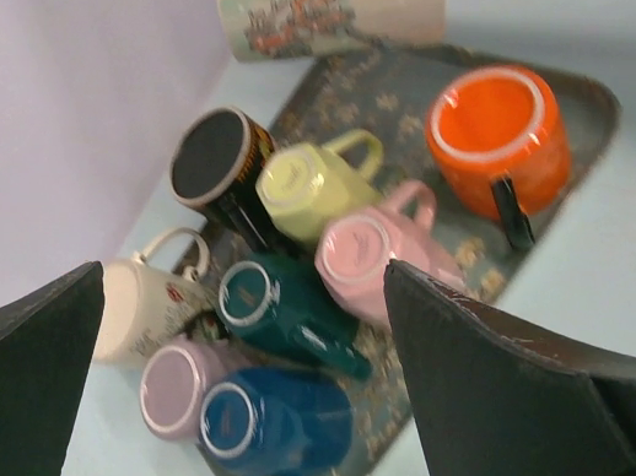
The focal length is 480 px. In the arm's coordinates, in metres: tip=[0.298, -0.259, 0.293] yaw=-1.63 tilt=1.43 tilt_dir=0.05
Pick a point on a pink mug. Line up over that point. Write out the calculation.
Pink mug: at (359, 243)
Where the gripper would land: (483, 390)
Offset right in the image ≈ -0.031 m
Offset up in the image ≈ 0.082 m
Image right, in the arm's axes = (cos(yaw), sin(yaw)) = (cos(-1.63), sin(-1.63)) = (-0.059, -0.998)
Image up, in the arm's axes = (-sin(yaw), cos(yaw)) = (0.998, -0.059)
Move = offset right * image right + offset up * image up = -0.031 * (-0.059, -0.998) + 0.082 * (0.998, -0.059) = (0.084, 0.026) m
Goal = tip + move = (0.298, -0.259) + (0.084, 0.026) = (0.382, -0.233) m
Length of the move = sqrt(0.084^2 + 0.026^2) = 0.088 m
Lined up already (within 0.02 m)? 0.088 >= 0.02, so no
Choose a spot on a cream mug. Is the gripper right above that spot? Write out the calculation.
Cream mug: at (151, 303)
Where the gripper would land: (483, 390)
Offset right in the image ≈ -0.242 m
Offset up in the image ≈ 0.089 m
Image right, in the arm's axes = (cos(yaw), sin(yaw)) = (cos(-1.63), sin(-1.63)) = (-0.059, -0.998)
Image up, in the arm's axes = (-sin(yaw), cos(yaw)) = (0.998, -0.059)
Move = offset right * image right + offset up * image up = -0.242 * (-0.059, -0.998) + 0.089 * (0.998, -0.059) = (0.103, 0.236) m
Goal = tip + move = (0.298, -0.259) + (0.103, 0.236) = (0.401, -0.023) m
Length of the move = sqrt(0.103^2 + 0.236^2) = 0.257 m
Lined up (within 0.02 m)? 0.257 >= 0.02, so no
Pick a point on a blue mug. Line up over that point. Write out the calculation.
Blue mug: at (271, 421)
Where the gripper would land: (483, 390)
Offset right in the image ≈ -0.114 m
Offset up in the image ≈ -0.020 m
Image right, in the arm's axes = (cos(yaw), sin(yaw)) = (cos(-1.63), sin(-1.63)) = (-0.059, -0.998)
Image up, in the arm's axes = (-sin(yaw), cos(yaw)) = (0.998, -0.059)
Move = offset right * image right + offset up * image up = -0.114 * (-0.059, -0.998) + (-0.020) * (0.998, -0.059) = (-0.013, 0.115) m
Goal = tip + move = (0.298, -0.259) + (-0.013, 0.115) = (0.285, -0.144) m
Length of the move = sqrt((-0.013)^2 + 0.115^2) = 0.116 m
Lined up already (within 0.02 m)? 0.116 >= 0.02, so no
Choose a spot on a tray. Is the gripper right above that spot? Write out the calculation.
Tray: at (381, 90)
Where the gripper would land: (483, 390)
Offset right in the image ≈ -0.029 m
Offset up in the image ≈ 0.296 m
Image right, in the arm's axes = (cos(yaw), sin(yaw)) = (cos(-1.63), sin(-1.63)) = (-0.059, -0.998)
Image up, in the arm's axes = (-sin(yaw), cos(yaw)) = (0.998, -0.059)
Move = offset right * image right + offset up * image up = -0.029 * (-0.059, -0.998) + 0.296 * (0.998, -0.059) = (0.297, 0.011) m
Goal = tip + move = (0.298, -0.259) + (0.297, 0.011) = (0.595, -0.248) m
Length of the move = sqrt(0.297^2 + 0.011^2) = 0.297 m
Lined up (within 0.02 m)? 0.297 >= 0.02, so no
